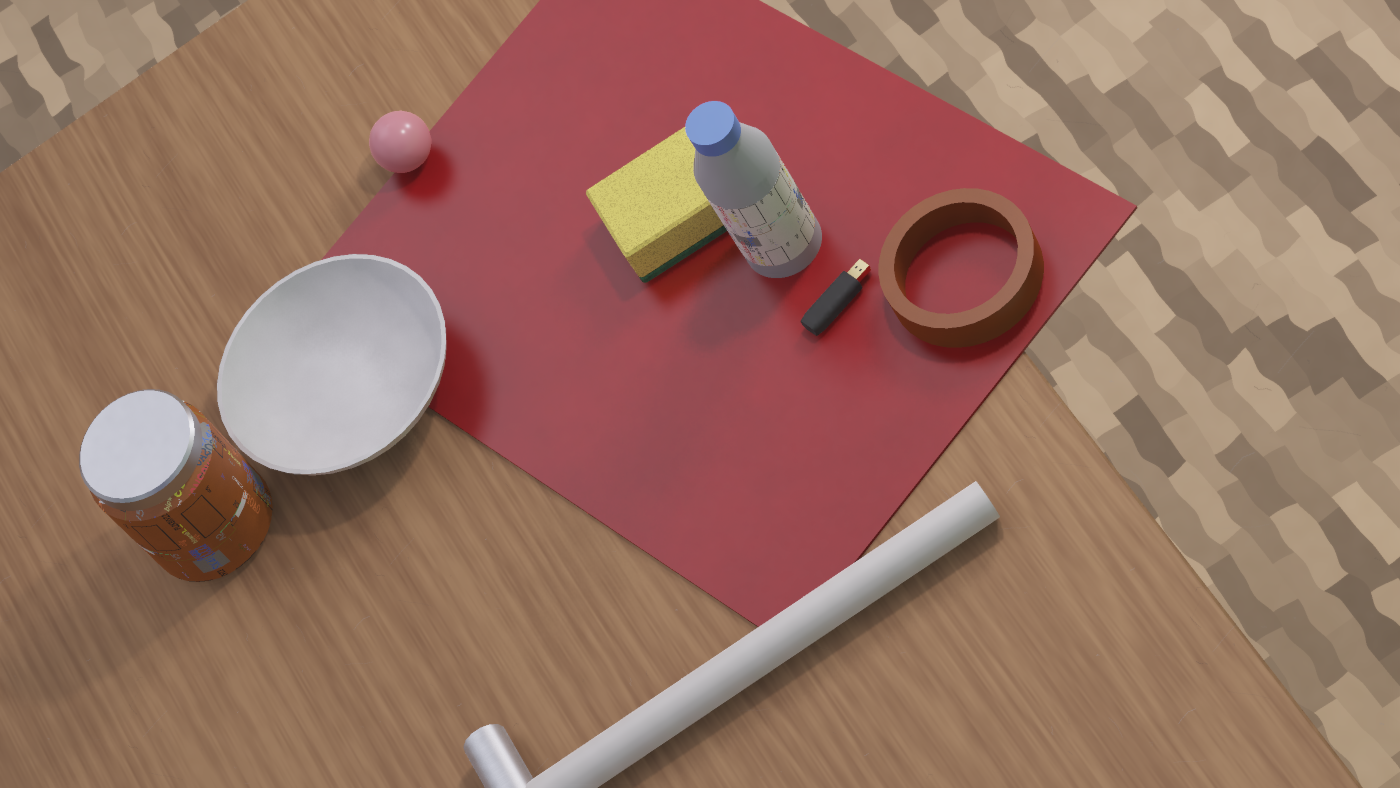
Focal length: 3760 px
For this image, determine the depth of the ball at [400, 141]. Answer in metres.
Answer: approximately 2.39 m
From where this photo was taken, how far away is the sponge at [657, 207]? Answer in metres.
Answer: approximately 2.30 m
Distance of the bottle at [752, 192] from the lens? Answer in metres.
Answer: approximately 2.21 m
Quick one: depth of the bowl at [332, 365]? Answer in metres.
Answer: approximately 2.37 m
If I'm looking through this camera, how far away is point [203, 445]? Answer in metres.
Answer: approximately 2.26 m
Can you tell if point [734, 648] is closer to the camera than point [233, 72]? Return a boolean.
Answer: true
